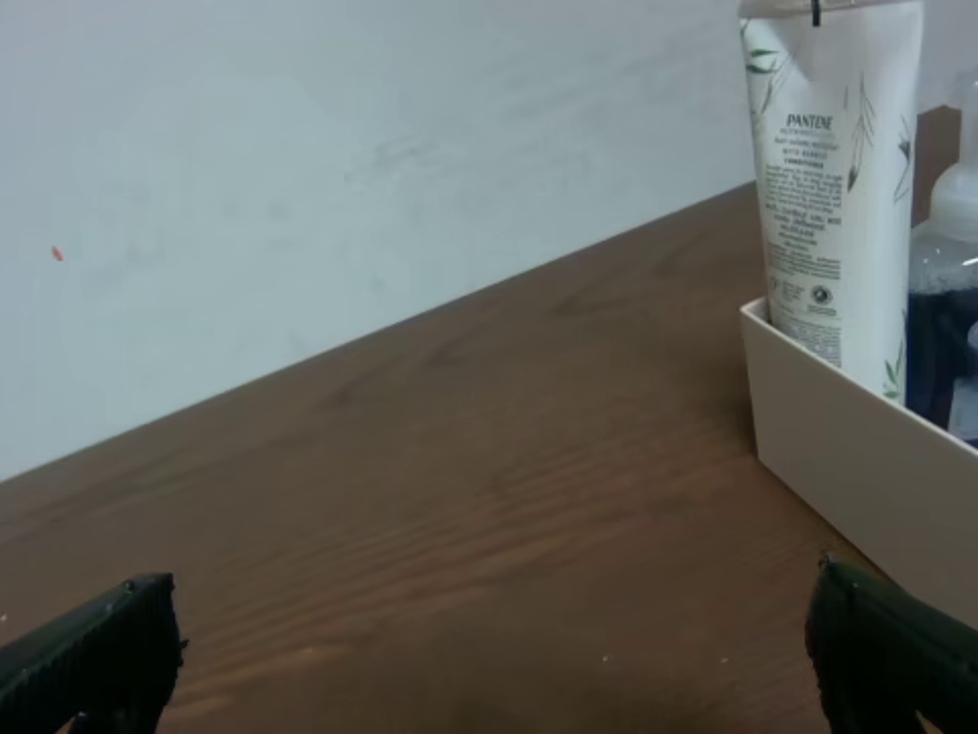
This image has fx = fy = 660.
> Which way and how far, horizontally and vertically, to line the fingers up with the tube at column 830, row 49?
A) 115 mm left; 71 mm down
B) 115 mm right; 71 mm down
C) 115 mm left; 71 mm up
D) 115 mm right; 71 mm up
D) 115 mm right; 71 mm up
> Determine the axial distance between the fingertips and the tube.
A) 104 mm
B) 168 mm
B) 168 mm
